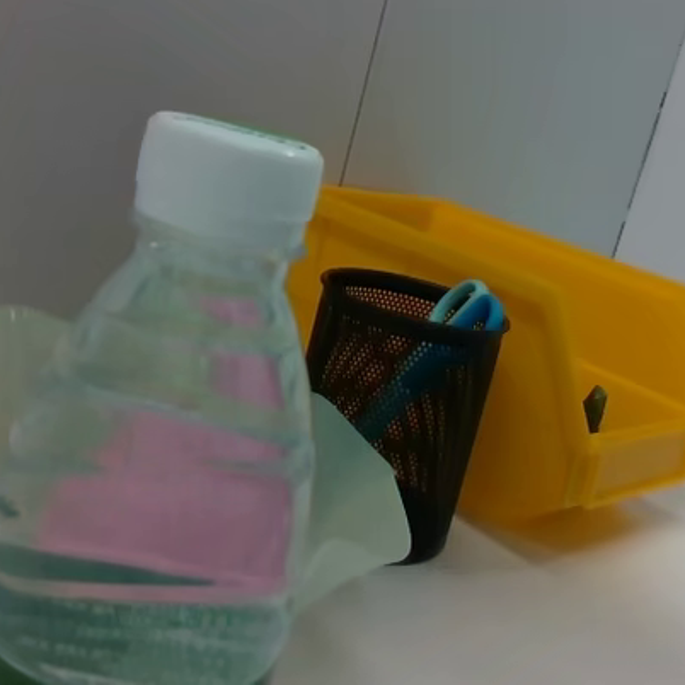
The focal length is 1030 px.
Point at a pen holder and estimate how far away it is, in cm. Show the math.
Position in the image: (406, 377)
Edge pixels: (321, 394), (473, 439)
Size in pixels = sqrt((473 - 321)^2 + (439 - 394)^2) = 159 px
True size: about 6.7 cm
Depth = focal length * true size / size in pixels = 1030 * 6.7 / 159 = 43.4 cm
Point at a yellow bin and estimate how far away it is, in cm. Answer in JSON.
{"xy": [595, 319], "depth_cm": 58.7}
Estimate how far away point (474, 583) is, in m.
0.435
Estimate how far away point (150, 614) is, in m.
0.174
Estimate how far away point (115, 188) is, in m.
0.483
